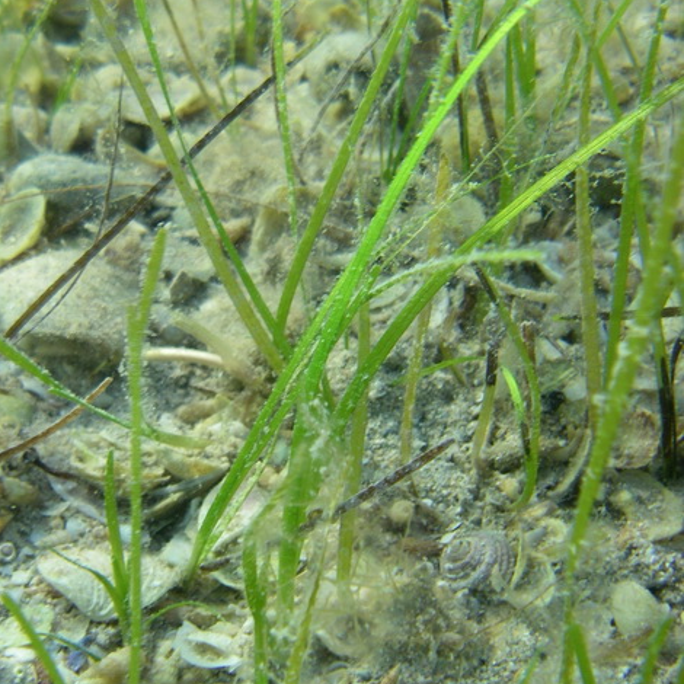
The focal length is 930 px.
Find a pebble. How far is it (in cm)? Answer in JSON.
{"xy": [70, 316], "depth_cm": 15.1}
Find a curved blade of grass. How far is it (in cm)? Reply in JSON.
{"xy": [357, 290], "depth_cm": 11.3}
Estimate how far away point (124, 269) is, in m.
0.165
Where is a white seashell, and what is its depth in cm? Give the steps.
Pixel: (92, 588)
Opposite edges: (40, 574), (178, 581)
Size in pixels = √((178 − 40)² + (581 − 574)²) = 138 px
Actual size ≈ 1.9 cm
Distance from the camera = focal length × actual size ÷ size in pixels = 930 × 1.9 ÷ 138 = 12.8 cm
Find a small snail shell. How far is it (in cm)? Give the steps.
Pixel: (479, 562)
Opposite edges: (440, 566), (515, 558)
Size in pixels = √((515 − 440)² + (566 − 558)²) = 75 px
Actual size ≈ 1.0 cm
Distance from the camera = focal length × actual size ÷ size in pixels = 930 × 1.0 ÷ 75 = 12.4 cm
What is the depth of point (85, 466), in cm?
14.1
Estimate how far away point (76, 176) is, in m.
0.174
